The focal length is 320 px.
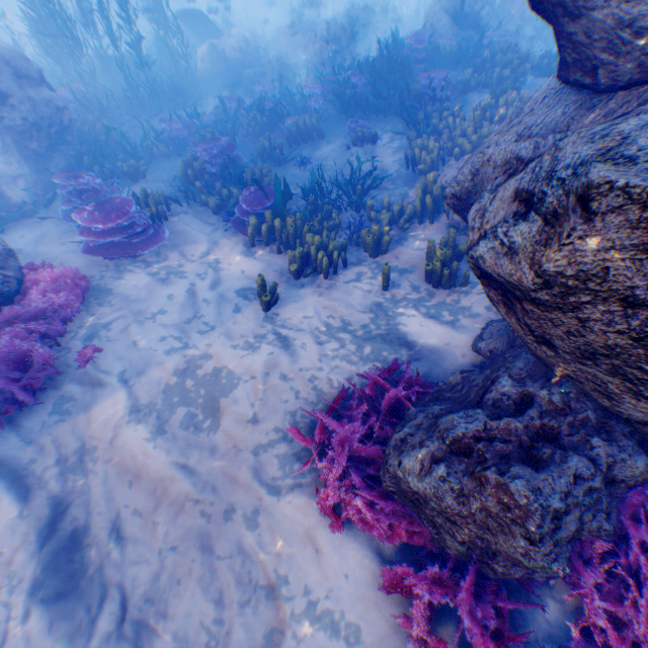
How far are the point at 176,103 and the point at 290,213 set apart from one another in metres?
10.2

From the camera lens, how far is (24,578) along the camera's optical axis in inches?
142

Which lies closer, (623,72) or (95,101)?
(623,72)

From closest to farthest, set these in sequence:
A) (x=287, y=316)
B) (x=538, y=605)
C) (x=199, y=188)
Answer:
(x=538, y=605) → (x=287, y=316) → (x=199, y=188)

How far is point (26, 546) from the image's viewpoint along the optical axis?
12.3 feet

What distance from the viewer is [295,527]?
12.2ft

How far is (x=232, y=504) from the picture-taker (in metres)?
3.89

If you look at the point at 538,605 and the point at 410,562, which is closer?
the point at 538,605

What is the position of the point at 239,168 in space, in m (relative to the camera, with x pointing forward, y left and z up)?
(8.09, 2.11, 3.88)

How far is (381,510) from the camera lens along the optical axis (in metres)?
3.51

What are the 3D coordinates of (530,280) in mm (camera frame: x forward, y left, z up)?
(2592, -1648, 344)

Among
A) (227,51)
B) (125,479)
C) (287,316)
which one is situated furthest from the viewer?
(227,51)

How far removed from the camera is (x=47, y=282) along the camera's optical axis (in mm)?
5344

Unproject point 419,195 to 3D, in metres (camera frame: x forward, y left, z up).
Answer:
(6.91, -2.04, 2.73)

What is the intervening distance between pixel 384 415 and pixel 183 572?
2849 millimetres

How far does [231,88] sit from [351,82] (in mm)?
10679

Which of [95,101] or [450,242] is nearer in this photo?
[450,242]

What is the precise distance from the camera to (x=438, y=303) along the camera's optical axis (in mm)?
5578

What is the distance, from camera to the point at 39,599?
3.51 metres

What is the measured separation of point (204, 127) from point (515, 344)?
12.2 metres

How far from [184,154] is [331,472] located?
440 inches

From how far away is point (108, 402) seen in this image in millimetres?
4574

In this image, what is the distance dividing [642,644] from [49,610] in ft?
18.7
